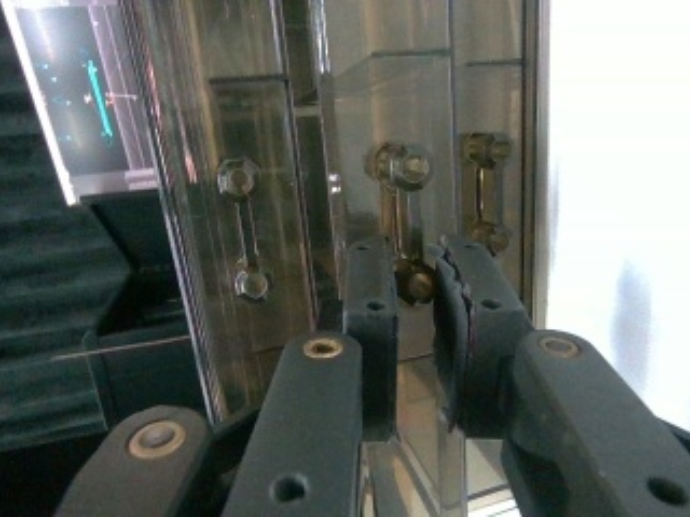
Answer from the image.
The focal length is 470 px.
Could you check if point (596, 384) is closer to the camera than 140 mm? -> Yep.
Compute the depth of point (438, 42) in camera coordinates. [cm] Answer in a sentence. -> The range from the camera to point (438, 42) is 9.9 cm.
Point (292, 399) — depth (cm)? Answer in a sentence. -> The range from the camera to point (292, 399) is 6.1 cm.
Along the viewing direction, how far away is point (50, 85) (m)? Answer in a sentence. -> The depth of point (50, 85) is 1.090 m.
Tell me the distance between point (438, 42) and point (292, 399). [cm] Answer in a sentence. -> distance from point (438, 42) to point (292, 399) is roughly 8.0 cm
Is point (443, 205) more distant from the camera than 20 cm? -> Nope.
